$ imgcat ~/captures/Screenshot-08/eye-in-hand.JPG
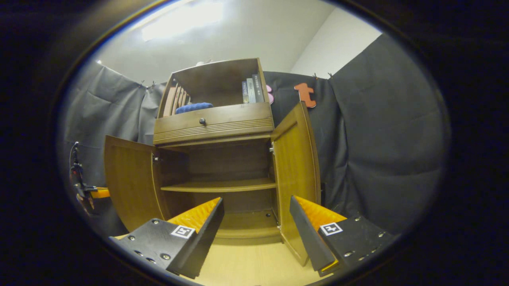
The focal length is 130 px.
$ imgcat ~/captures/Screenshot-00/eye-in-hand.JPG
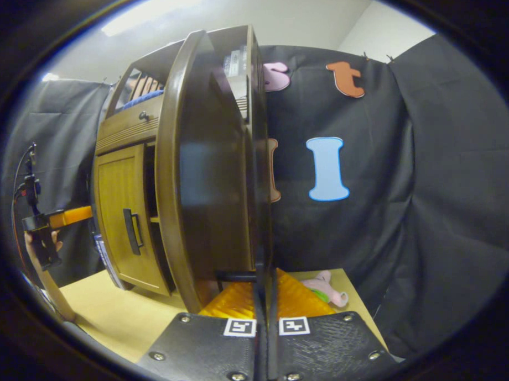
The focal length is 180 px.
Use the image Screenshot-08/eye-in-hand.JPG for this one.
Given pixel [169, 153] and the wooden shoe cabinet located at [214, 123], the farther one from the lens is pixel [169, 153].
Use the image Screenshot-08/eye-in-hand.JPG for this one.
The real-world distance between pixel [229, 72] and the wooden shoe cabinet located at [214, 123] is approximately 22 in.
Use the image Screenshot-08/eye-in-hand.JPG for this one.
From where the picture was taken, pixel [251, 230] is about 20 in away.
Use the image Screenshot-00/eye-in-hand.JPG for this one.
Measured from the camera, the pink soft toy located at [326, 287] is 17 in away.
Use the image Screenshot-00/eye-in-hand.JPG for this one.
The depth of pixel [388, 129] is 25 in.
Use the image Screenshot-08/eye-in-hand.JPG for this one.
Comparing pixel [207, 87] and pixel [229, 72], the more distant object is pixel [207, 87].
